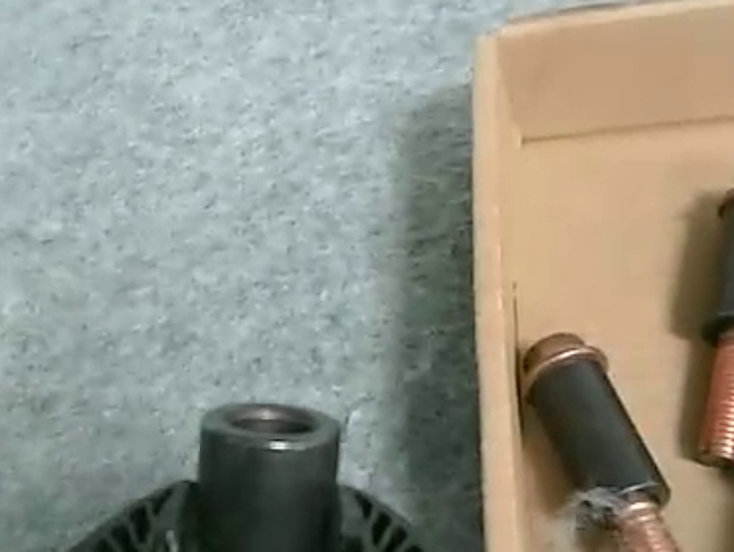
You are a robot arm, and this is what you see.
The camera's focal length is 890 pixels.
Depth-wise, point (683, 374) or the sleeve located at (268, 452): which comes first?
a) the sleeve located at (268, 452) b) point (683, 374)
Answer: a
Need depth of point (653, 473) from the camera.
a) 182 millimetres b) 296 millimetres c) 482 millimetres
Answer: a
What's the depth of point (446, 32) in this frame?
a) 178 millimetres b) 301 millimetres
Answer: b
